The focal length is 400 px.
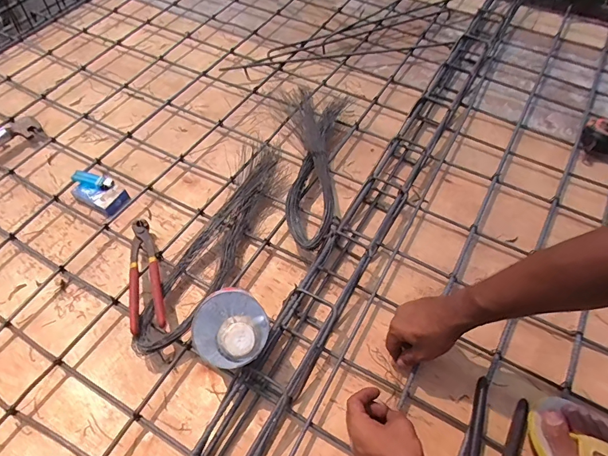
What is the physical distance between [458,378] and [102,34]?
1.264 metres

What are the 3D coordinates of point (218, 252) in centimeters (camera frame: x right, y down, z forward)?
(-15.7, 4.5, 72.6)

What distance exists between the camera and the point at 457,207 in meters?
0.786

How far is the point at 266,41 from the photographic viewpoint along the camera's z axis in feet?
3.714

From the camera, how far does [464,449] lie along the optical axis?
525mm

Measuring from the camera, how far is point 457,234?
741 mm

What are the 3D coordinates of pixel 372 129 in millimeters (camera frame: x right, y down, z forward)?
(154, -222, 902)

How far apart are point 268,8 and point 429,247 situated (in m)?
0.936

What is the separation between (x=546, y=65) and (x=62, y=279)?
125.1 centimetres

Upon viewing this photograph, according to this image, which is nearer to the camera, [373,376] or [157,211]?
[373,376]

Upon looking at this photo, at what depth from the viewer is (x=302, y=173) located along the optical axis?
0.766 m

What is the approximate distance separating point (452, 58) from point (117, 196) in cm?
92.1

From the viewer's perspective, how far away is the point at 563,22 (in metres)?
1.196

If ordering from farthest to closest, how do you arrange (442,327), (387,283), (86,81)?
(86,81) → (387,283) → (442,327)

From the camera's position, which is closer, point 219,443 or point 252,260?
point 219,443

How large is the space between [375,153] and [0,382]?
787mm

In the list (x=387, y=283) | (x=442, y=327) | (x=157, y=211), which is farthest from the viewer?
(x=157, y=211)

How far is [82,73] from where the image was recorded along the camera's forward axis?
3.427ft

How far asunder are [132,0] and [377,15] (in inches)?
30.27

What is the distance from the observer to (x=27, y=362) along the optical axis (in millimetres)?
624

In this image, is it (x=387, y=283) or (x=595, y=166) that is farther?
(x=595, y=166)

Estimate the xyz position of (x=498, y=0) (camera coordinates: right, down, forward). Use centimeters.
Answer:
(59.8, -70.0, 123.7)

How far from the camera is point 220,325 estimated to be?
0.537 metres
